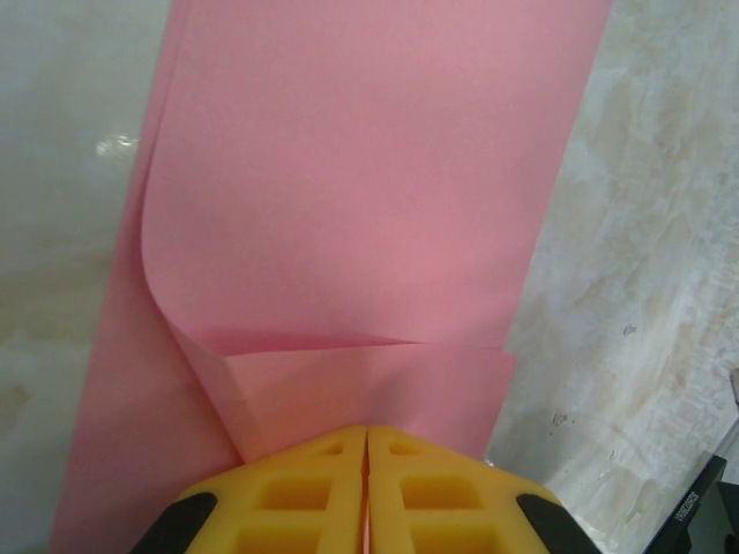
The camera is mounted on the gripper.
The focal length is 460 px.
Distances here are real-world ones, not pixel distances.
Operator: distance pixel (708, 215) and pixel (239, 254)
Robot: approximately 23.5 centimetres
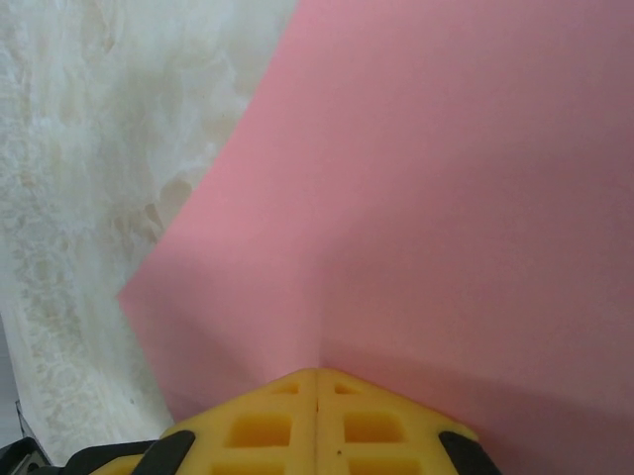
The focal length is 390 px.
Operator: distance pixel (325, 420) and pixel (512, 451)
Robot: approximately 3.6 centimetres
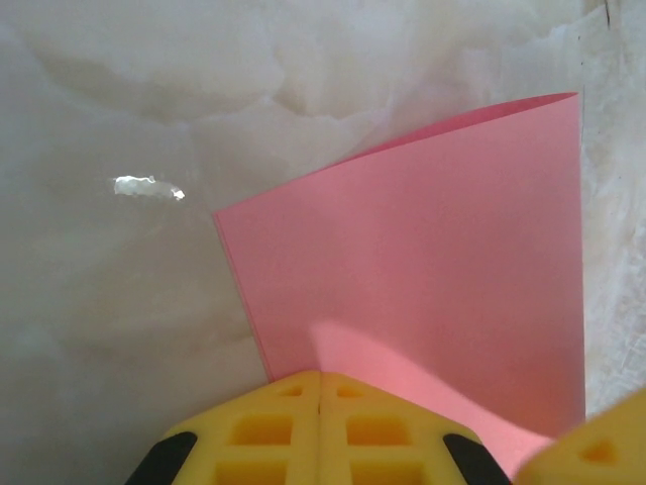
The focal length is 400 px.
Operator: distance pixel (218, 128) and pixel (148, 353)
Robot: approximately 4.0 centimetres
